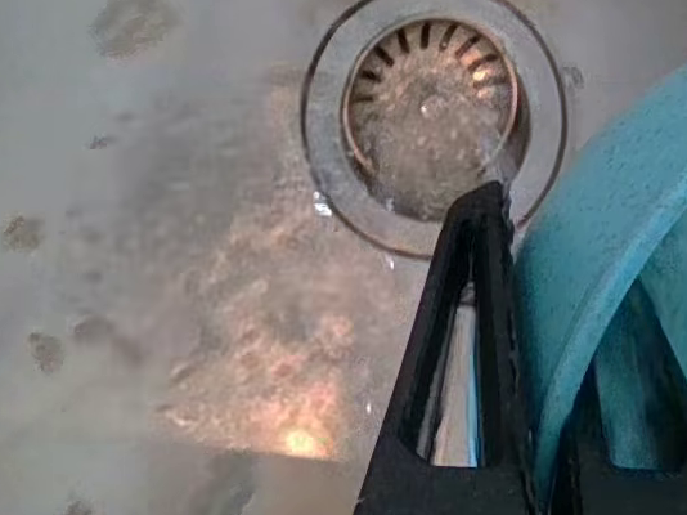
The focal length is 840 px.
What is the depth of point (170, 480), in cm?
31.4
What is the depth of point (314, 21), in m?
0.324
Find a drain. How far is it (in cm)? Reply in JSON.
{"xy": [432, 89], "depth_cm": 34.1}
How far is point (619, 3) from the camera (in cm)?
35.6
